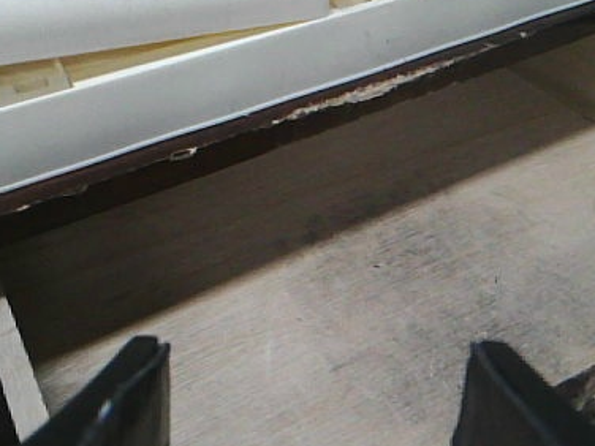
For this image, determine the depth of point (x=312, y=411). approximately 11.3 in
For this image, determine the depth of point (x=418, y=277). approximately 13.1 in
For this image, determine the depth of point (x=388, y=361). approximately 11.9 in
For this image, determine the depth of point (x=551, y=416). approximately 3.6 in
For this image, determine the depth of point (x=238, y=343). approximately 12.2 in
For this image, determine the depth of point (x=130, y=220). approximately 14.2 in
